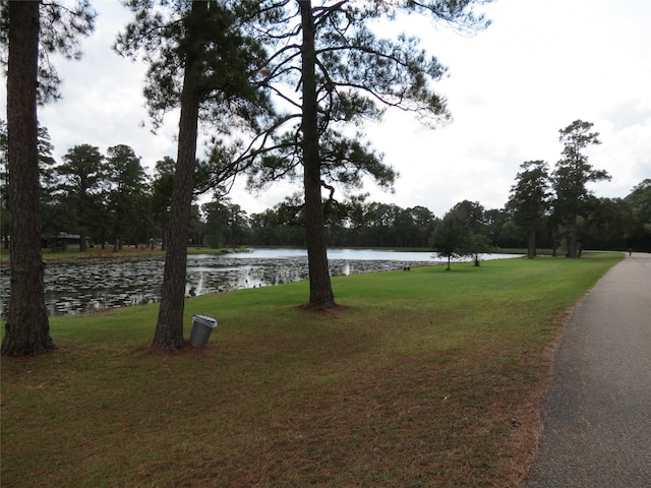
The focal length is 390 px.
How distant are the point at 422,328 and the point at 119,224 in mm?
54424

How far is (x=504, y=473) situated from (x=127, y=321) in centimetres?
860

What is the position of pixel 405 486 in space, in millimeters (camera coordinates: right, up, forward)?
(498, -1513, 2453)

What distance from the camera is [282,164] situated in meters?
11.1

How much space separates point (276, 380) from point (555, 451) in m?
3.21

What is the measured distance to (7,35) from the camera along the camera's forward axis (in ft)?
20.6

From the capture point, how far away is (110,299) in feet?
50.6

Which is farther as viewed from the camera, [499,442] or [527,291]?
[527,291]

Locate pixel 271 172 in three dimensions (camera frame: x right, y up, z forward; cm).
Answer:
(-153, 202, 1109)

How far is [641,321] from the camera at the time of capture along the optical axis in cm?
736

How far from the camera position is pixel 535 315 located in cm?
852

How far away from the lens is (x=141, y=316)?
977 centimetres

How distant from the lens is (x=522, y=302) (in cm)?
1098

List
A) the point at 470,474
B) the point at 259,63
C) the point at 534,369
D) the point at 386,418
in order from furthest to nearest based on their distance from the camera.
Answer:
the point at 259,63 > the point at 534,369 > the point at 386,418 > the point at 470,474

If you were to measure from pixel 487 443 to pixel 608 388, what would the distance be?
204 centimetres

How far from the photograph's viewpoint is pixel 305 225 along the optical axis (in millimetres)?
11562

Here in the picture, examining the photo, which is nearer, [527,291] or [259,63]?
[259,63]

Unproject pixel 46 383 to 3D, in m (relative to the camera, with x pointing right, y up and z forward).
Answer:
(-3.35, -1.68, 4.72)

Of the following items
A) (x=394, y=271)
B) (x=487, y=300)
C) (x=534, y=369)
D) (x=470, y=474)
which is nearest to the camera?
(x=470, y=474)

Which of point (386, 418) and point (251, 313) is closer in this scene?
point (386, 418)

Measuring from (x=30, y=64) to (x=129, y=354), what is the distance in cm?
438

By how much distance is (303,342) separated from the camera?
285 inches

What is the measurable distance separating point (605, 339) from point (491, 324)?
2123mm
